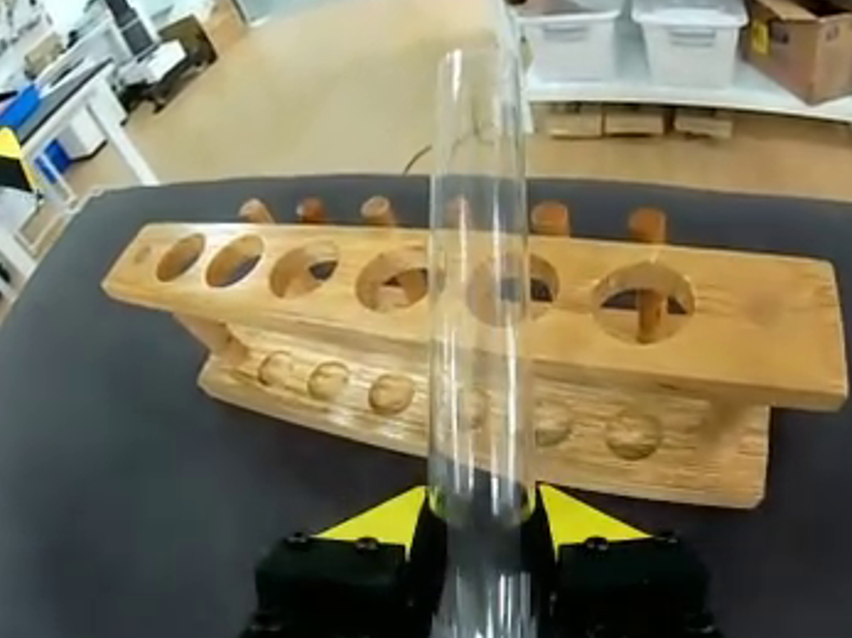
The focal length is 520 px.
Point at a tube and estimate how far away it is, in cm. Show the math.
Position in the image: (477, 273)
Edges: (427, 463), (526, 461)
Size in the image = sqrt((526 - 427)^2 + (463 - 461)^2) = 99 px
Physical size ≈ 1.9 cm
Distance = focal length * physical size / size in the image = 520 * 1.9 / 99 = 10.0 cm
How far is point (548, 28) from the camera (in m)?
1.273
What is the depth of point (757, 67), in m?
1.286
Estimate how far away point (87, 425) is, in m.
0.229
